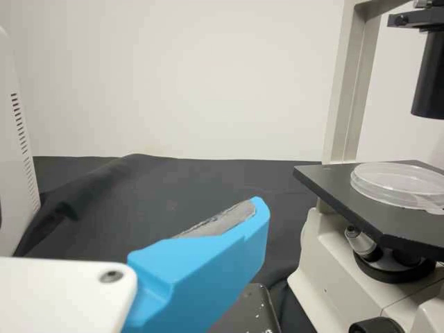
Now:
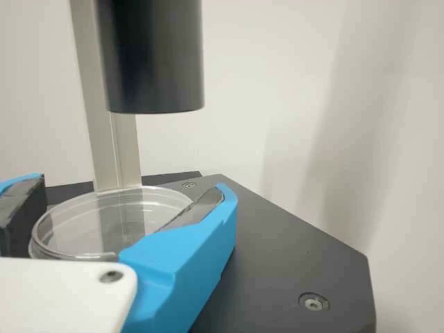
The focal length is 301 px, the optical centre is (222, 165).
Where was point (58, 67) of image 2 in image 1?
[235, 106]
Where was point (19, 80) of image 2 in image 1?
[207, 112]
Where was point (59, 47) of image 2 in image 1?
[240, 92]
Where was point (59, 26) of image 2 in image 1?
[244, 77]
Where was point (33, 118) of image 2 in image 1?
[209, 140]
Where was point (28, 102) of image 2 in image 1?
[209, 128]
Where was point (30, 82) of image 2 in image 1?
[214, 115]
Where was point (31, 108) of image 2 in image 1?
[210, 133]
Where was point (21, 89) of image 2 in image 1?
[207, 119]
